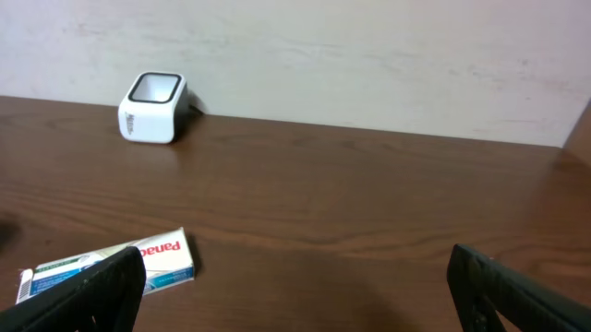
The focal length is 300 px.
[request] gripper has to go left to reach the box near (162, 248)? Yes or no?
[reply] Yes.
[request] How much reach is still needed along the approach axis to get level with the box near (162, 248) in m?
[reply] That'd be 0.14 metres.
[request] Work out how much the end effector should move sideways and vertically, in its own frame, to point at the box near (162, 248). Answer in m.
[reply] You'd move 0.12 metres to the left and 0.11 metres down.
